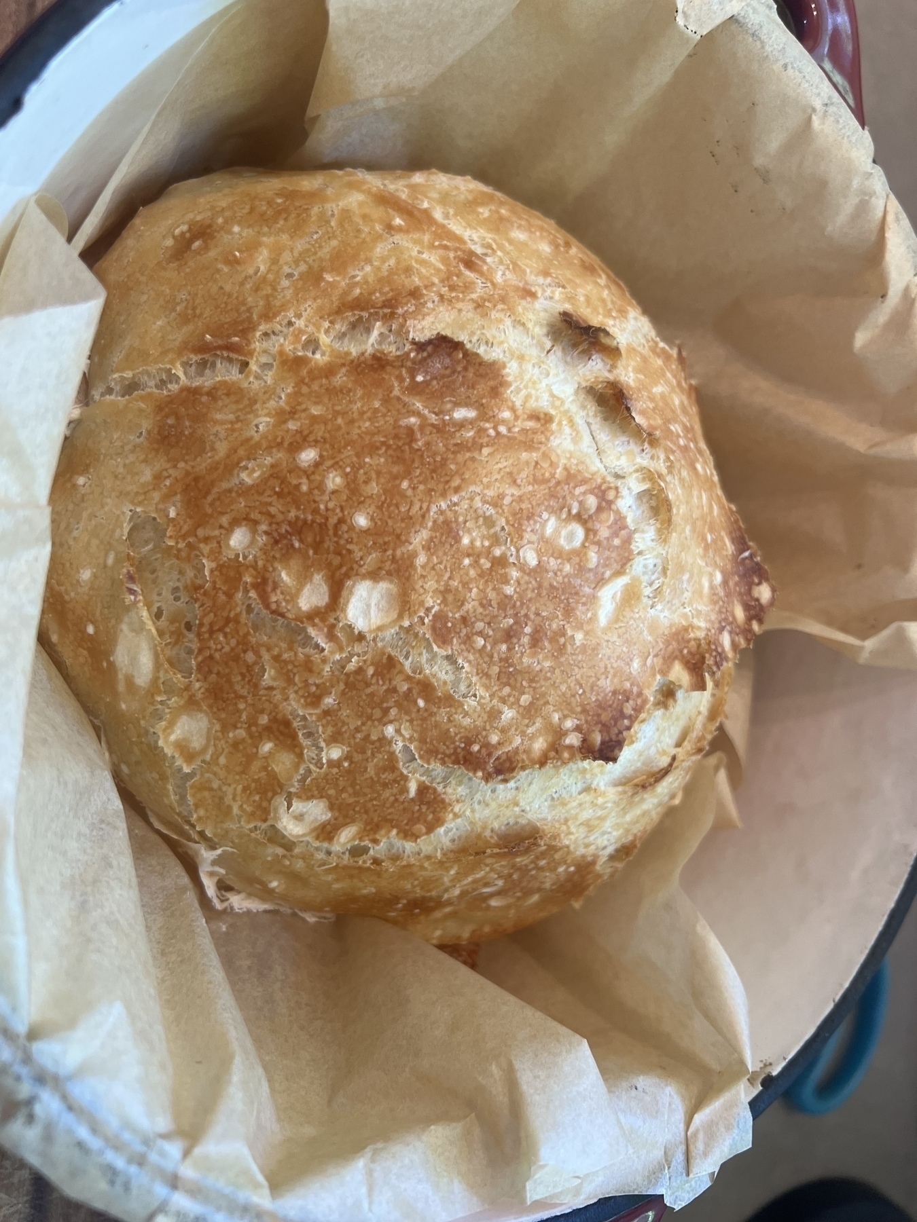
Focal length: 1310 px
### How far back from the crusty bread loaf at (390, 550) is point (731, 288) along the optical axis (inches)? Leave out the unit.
3.4

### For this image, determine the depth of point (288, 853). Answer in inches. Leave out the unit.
13.4

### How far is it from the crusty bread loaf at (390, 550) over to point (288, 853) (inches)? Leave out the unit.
3.3

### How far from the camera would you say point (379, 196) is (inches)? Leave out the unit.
13.8

